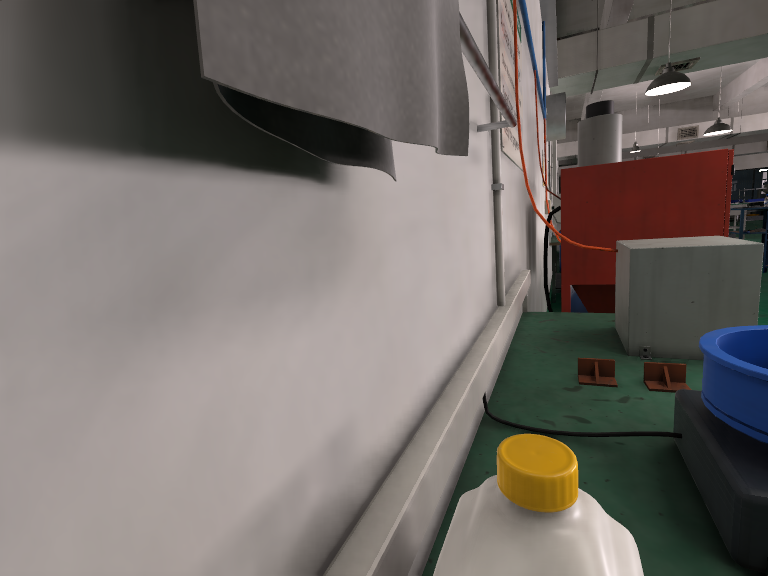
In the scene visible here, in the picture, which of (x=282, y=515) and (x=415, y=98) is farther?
(x=282, y=515)

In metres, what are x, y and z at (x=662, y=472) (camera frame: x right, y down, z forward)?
(0.437, 0.290, 0.601)

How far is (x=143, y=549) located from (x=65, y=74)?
18.9cm

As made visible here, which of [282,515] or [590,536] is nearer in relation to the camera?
[590,536]

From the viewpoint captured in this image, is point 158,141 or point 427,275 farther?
point 427,275

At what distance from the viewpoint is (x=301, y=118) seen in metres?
0.185

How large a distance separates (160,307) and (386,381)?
253 millimetres

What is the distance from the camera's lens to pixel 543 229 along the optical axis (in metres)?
3.622

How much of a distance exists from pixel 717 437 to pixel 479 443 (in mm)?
349

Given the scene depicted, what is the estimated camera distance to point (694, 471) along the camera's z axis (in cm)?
56.3

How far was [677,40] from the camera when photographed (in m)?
4.802

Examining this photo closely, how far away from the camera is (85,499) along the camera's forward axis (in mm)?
142

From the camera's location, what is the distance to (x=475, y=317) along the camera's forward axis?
0.779 metres

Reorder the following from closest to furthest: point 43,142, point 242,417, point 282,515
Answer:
point 43,142
point 242,417
point 282,515

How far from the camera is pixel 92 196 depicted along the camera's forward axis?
145mm

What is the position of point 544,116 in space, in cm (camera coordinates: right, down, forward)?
(147.2, -157.3, 351.5)

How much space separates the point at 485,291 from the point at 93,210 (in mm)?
813

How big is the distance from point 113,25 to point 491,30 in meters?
0.974

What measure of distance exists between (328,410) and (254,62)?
0.239 metres

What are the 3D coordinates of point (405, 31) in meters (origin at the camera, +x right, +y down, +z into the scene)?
(0.010, -0.122, 0.183)

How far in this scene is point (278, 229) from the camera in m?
0.240

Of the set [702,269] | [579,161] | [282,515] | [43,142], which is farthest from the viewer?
[579,161]

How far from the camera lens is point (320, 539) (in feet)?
0.916
